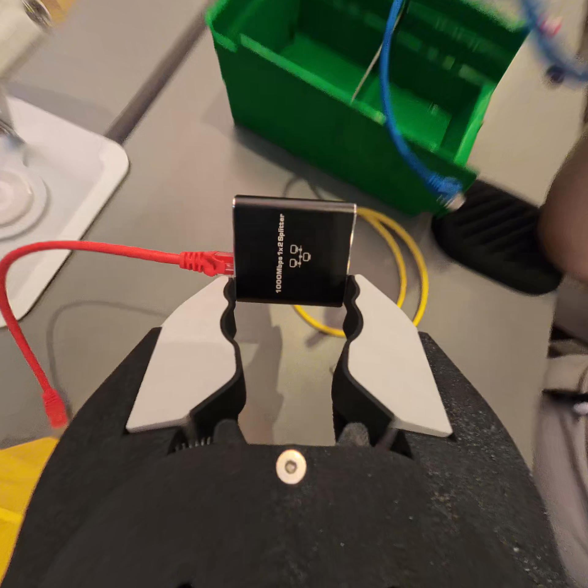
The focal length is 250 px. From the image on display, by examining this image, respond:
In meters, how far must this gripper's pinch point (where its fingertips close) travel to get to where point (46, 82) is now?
0.41

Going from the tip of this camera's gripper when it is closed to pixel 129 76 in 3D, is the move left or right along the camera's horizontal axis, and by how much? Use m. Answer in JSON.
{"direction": "left", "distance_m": 0.205}

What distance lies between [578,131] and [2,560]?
0.87 m

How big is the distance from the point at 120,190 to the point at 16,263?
0.12 metres

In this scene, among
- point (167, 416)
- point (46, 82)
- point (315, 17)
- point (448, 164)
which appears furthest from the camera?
point (315, 17)

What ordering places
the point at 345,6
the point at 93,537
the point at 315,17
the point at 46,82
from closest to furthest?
1. the point at 93,537
2. the point at 46,82
3. the point at 345,6
4. the point at 315,17

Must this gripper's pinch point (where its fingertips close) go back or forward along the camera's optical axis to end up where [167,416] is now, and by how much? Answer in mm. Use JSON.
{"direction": "back", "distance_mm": 82}

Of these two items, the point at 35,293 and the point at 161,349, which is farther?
the point at 35,293

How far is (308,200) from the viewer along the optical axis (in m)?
0.12

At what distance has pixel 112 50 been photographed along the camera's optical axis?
0.31 m

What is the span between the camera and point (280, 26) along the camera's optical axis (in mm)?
318

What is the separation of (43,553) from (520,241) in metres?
0.45

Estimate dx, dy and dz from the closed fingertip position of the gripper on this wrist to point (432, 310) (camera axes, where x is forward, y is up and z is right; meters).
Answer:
(0.159, -0.029, 0.171)

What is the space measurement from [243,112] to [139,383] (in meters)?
0.33

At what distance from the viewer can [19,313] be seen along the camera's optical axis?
23.4 cm

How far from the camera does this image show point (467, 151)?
298mm

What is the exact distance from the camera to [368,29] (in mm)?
324

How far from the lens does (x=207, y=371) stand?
0.07 metres

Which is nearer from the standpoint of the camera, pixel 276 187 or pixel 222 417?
pixel 222 417

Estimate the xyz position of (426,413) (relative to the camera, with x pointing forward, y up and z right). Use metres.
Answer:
(0.064, -0.031, 0.034)

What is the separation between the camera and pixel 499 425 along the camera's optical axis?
61mm

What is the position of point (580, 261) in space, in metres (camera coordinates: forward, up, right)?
(0.282, 0.037, 0.327)

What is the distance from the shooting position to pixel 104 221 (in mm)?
268

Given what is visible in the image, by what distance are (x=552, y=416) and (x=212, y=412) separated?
501 mm

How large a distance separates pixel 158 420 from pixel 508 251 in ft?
1.33

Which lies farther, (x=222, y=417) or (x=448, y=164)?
(x=448, y=164)

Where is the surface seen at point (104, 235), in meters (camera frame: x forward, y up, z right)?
(0.265, 0.063, -0.204)
